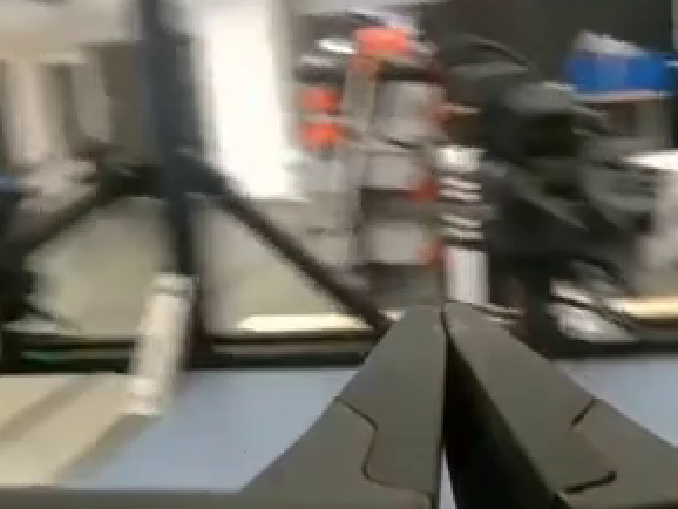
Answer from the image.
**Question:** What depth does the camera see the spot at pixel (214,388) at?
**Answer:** 0.81 m, roughly.

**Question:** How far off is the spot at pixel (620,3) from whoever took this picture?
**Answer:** That's 3.77 m.

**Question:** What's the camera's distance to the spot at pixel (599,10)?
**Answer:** About 3.80 m.

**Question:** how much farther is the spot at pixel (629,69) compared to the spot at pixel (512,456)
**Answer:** It's 3.53 m farther away.

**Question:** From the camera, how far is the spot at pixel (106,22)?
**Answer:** 4.10 m.

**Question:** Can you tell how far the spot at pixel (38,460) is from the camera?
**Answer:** I'd estimate 0.68 m.

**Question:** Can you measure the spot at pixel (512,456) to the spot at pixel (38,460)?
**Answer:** Close to 0.69 m.

